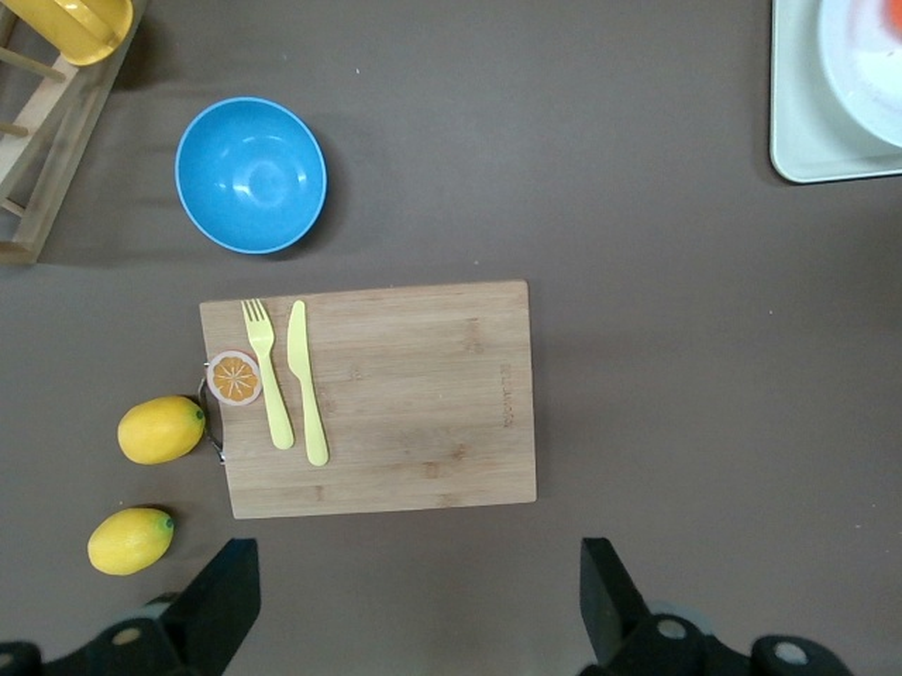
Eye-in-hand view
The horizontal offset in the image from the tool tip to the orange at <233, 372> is 0.215 m to the left.
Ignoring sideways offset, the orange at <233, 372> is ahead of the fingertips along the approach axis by 0.388 m.
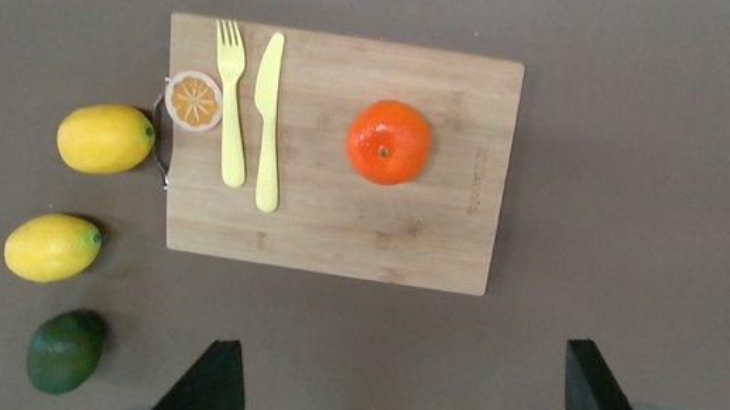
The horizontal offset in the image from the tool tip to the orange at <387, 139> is 0.035 m to the left.
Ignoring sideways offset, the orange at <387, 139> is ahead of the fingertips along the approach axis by 0.303 m.
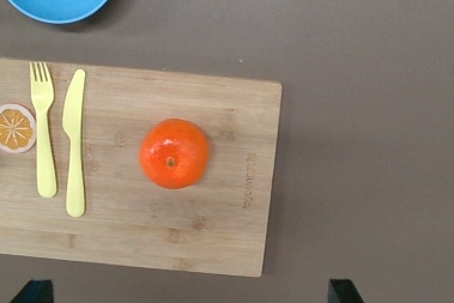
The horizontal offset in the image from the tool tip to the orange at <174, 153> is 0.039 m to the left.
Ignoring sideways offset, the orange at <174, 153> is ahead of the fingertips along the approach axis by 0.312 m.
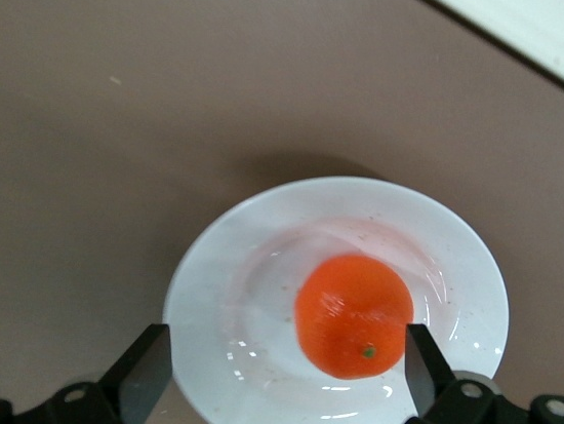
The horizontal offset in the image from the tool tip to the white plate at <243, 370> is 0.042 m to the left.
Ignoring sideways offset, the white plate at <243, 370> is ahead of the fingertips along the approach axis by 0.121 m.
